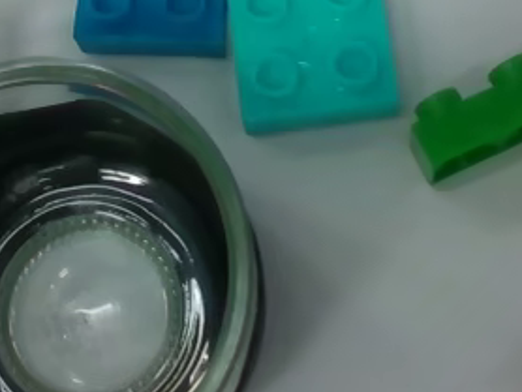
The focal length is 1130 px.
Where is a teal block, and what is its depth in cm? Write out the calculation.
Pixel: (310, 40)
Opposite edges: (235, 59), (389, 35)
Size in the image = √((389 − 235)² + (59 − 35)²) = 156 px
Actual size ≈ 3.1 cm
Depth = focal length × actual size ÷ size in the image = 1130 × 3.1 ÷ 156 = 22.5 cm
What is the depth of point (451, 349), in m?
0.218
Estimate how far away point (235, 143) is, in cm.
23.8
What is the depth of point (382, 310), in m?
0.223
